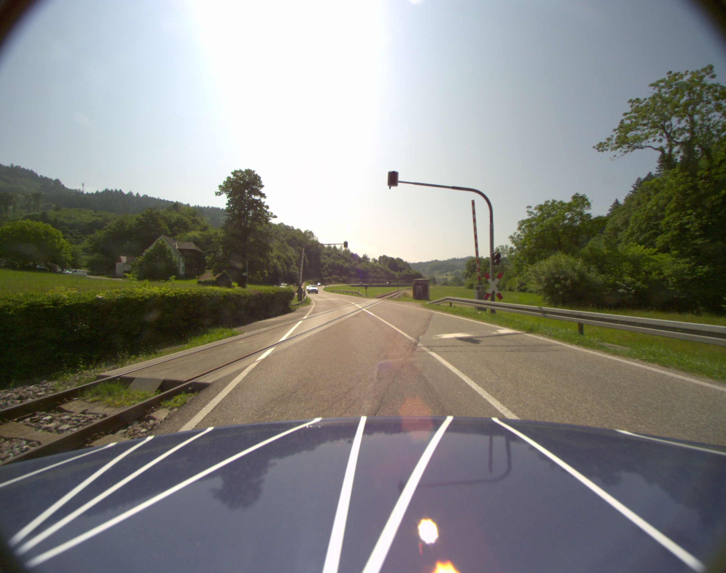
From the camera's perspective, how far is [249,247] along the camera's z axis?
2218 inches

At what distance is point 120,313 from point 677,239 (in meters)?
33.0

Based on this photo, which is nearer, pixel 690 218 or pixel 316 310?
pixel 316 310

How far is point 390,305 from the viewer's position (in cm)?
1925

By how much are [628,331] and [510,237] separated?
106ft

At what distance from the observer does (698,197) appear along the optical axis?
1918 centimetres

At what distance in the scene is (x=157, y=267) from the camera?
69.8m

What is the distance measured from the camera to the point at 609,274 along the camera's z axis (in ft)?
71.9

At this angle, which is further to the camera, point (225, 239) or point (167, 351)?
point (225, 239)

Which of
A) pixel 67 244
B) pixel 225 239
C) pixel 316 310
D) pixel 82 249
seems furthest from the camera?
pixel 82 249

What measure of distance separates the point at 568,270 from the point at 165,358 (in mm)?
27409

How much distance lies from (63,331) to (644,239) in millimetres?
101721

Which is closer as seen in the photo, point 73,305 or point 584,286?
point 73,305

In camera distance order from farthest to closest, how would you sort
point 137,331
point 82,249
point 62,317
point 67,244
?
point 82,249, point 67,244, point 137,331, point 62,317

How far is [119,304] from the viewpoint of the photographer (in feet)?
20.3

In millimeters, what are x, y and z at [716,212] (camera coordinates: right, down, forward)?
(25384, -5526, 18366)

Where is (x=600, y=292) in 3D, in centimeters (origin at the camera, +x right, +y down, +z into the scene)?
(2006, 26, 2168)

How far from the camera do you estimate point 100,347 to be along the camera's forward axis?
6.07 m

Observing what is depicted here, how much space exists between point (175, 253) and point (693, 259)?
10096 centimetres

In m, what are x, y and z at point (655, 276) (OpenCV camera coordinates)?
(23.21, -0.99, 20.35)

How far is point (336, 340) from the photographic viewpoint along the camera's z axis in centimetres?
757

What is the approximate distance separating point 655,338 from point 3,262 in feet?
363

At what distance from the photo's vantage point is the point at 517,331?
307 inches
